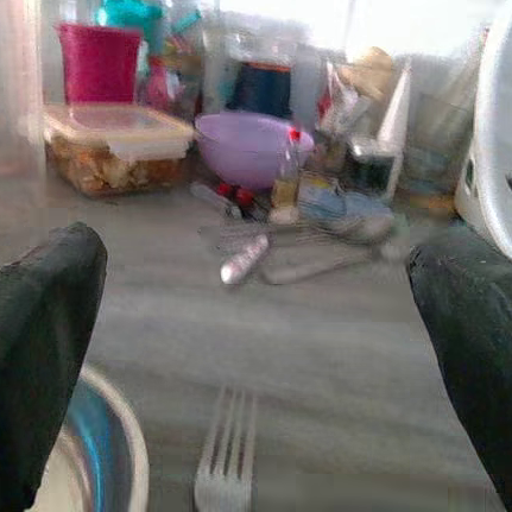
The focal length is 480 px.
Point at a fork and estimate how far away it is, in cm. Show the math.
Pixel: (227, 453)
Opposite edges: (202, 449), (254, 452)
Span in the image = √((254 - 202)² + (452 - 449)²) = 52 px
True span ≈ 2.3 cm
Distance = focal length · true span / span in the image = 480 · 2.3 / 52 = 21.2 cm
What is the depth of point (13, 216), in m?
0.38
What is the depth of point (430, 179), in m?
0.63
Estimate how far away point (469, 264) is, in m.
0.08
